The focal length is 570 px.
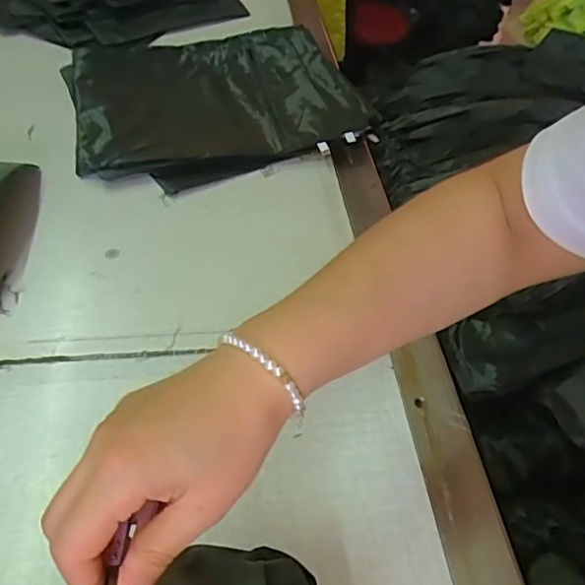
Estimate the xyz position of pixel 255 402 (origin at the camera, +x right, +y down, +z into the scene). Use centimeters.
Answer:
(-1.6, 4.9, 25.5)

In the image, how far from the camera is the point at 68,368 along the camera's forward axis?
478 millimetres

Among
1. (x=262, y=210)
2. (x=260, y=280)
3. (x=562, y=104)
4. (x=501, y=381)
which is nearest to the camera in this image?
(x=260, y=280)

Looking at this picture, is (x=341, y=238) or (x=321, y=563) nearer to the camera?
(x=321, y=563)

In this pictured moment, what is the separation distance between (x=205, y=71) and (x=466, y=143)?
0.593m

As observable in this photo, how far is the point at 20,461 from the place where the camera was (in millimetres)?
419

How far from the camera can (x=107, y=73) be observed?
0.812 m

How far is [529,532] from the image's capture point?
93.9cm

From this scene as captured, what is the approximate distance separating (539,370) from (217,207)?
0.698 metres

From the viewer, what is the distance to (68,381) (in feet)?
1.541

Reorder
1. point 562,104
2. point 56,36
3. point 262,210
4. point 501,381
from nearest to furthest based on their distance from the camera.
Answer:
point 262,210
point 56,36
point 501,381
point 562,104

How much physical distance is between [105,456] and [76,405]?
0.238 m

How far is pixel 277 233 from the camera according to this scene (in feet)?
2.004

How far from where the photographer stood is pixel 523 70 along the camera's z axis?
1.223m

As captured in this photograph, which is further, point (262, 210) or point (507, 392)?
point (507, 392)

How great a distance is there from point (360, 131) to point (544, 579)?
0.662m

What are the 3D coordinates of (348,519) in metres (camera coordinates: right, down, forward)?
(0.040, 0.164, 0.412)

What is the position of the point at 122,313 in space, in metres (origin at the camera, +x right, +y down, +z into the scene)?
(-0.155, 0.019, 0.521)

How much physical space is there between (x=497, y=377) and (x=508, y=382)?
2.7 centimetres

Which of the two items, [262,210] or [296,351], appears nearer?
[296,351]

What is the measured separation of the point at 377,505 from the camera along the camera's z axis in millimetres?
419

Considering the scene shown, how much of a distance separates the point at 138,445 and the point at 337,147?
53.0cm

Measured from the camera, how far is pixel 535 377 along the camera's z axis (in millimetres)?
1032
